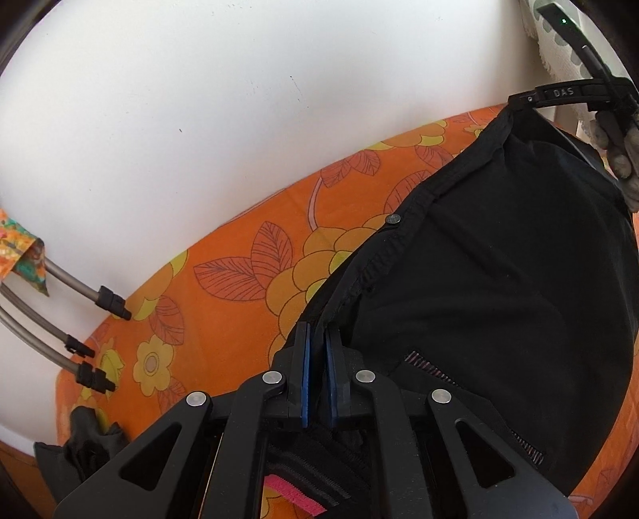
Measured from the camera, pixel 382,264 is 5.9 inches away.
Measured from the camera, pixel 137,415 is 6.0 inches away.
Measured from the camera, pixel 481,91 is 11.2 inches away.
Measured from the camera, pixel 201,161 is 8.2 inches away.
